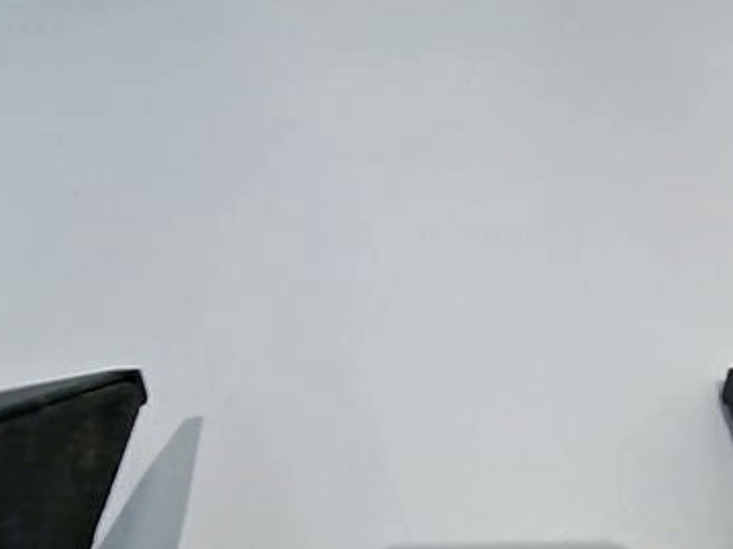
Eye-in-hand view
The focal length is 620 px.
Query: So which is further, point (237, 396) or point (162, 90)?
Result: Point (162, 90).
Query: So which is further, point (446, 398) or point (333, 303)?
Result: Point (333, 303).
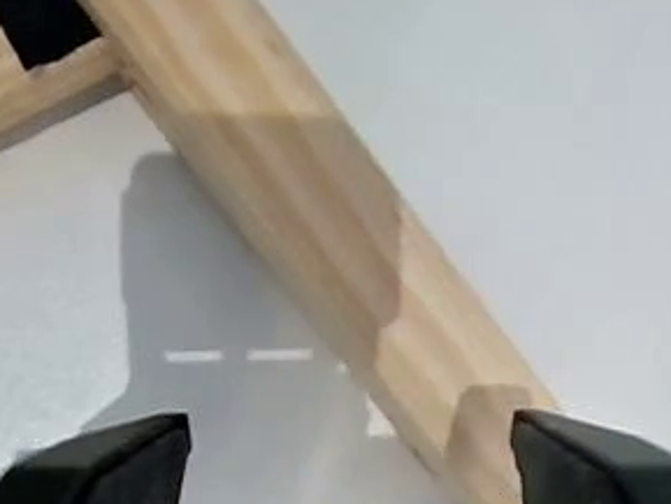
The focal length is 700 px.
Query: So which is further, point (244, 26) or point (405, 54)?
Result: Point (405, 54).
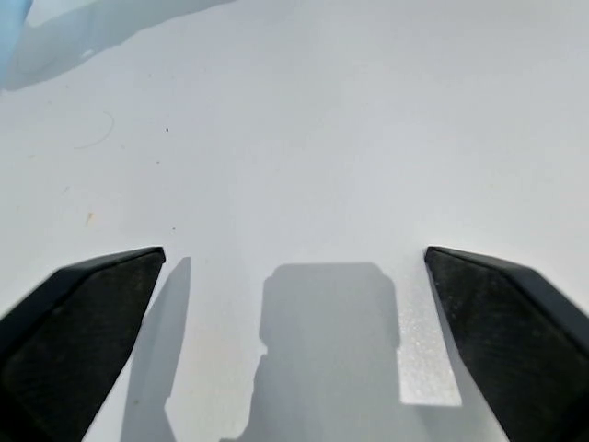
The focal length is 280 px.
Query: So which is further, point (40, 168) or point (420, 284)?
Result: Point (40, 168).
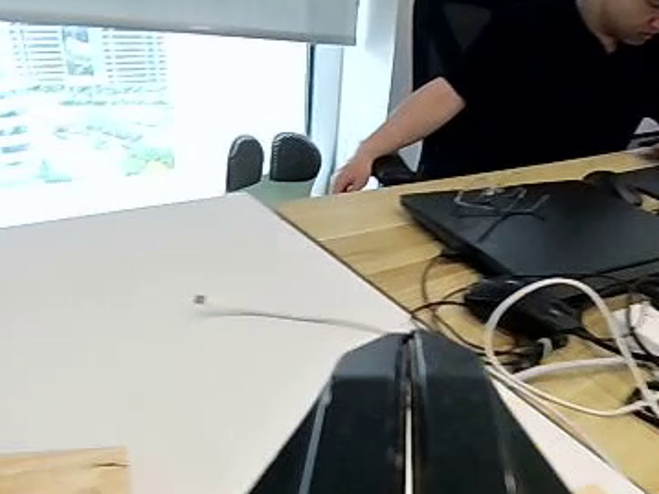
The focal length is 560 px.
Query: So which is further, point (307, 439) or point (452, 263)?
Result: Point (452, 263).
